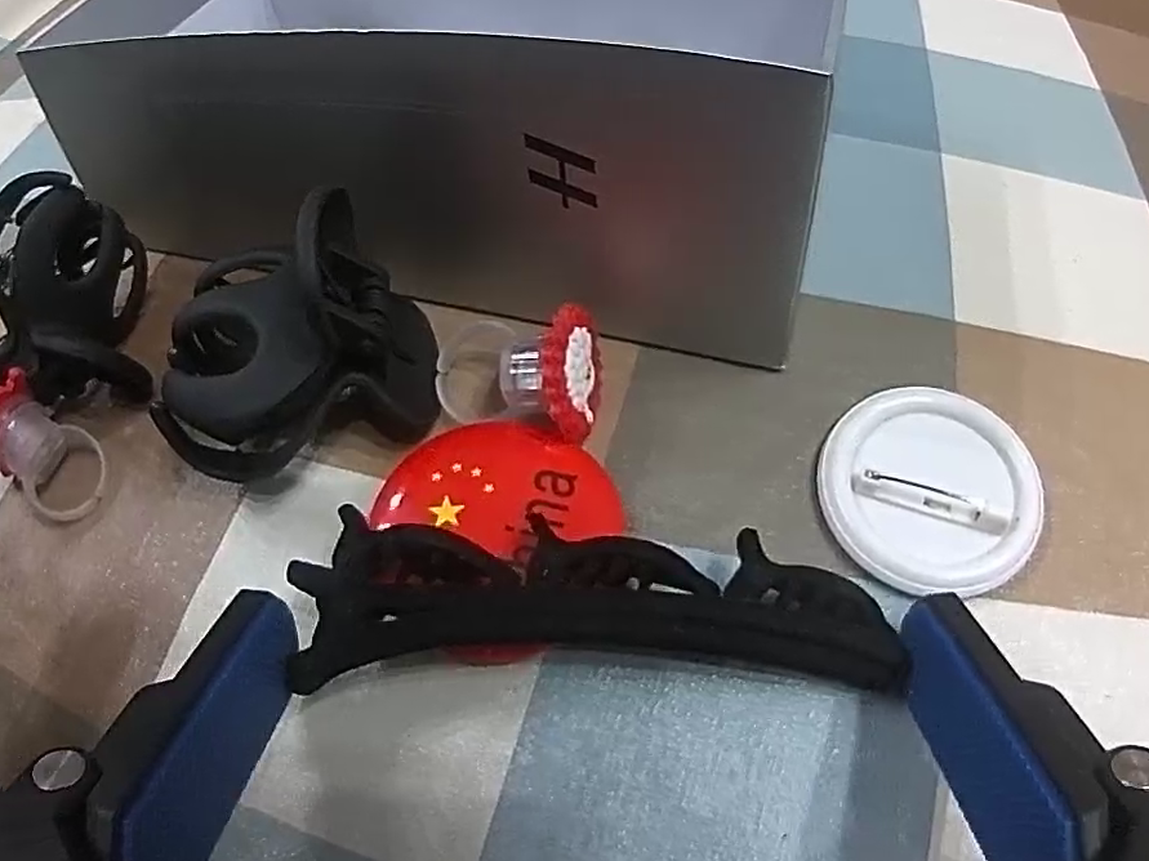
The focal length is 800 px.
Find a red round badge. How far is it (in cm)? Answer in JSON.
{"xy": [476, 480], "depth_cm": 13.0}
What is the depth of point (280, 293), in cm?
12.8
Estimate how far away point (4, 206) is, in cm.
13.1
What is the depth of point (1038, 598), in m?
0.117
